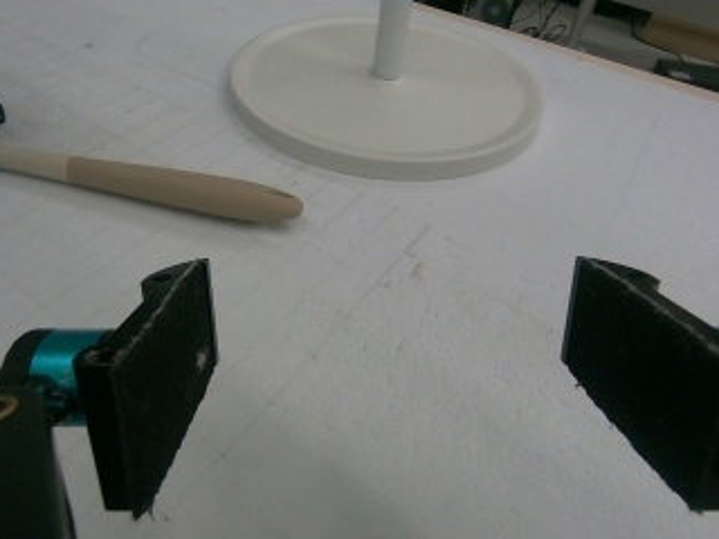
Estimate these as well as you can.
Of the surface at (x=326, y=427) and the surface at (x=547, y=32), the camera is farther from the surface at (x=547, y=32).
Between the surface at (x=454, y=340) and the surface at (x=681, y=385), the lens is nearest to the surface at (x=681, y=385).
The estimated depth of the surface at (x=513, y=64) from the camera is 356 mm.
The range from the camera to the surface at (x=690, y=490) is 74 mm.
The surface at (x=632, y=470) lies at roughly 166 mm from the camera.
